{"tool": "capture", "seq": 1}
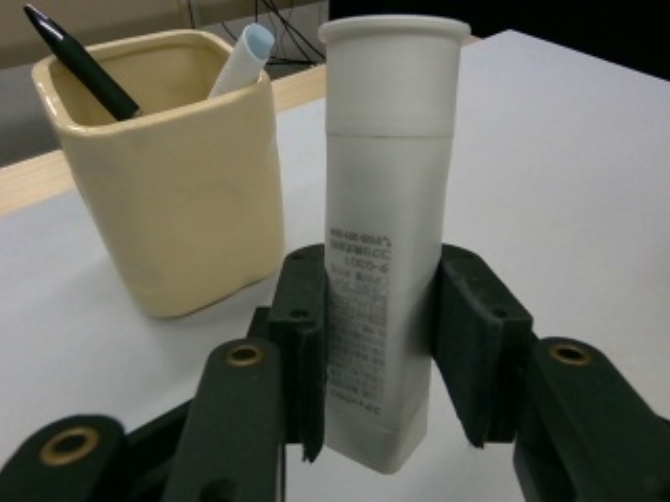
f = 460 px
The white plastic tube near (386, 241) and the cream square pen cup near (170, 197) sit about 0.123 meters from each other.
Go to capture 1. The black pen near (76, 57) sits 0.194 meters from the camera.
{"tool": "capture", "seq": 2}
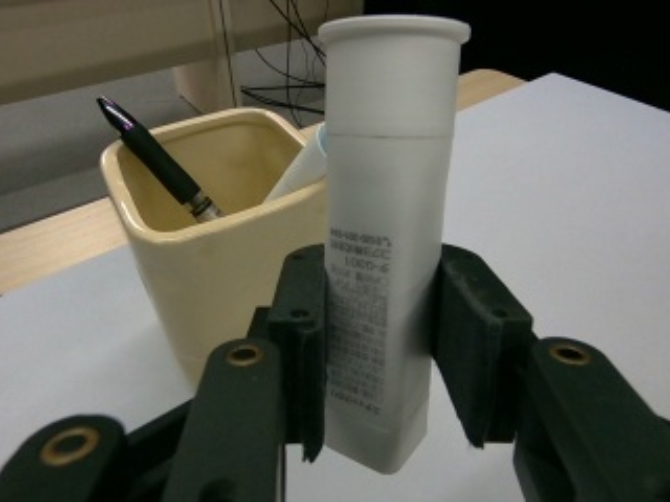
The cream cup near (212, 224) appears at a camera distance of 0.157 meters.
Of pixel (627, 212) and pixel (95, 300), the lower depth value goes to pixel (95, 300).
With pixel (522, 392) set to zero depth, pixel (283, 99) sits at 1.889 meters.
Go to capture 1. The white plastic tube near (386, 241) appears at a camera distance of 0.086 meters.
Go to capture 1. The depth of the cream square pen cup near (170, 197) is 0.181 meters.
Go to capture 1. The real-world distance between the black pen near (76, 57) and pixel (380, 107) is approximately 0.175 meters.
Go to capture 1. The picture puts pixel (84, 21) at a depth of 1.319 meters.
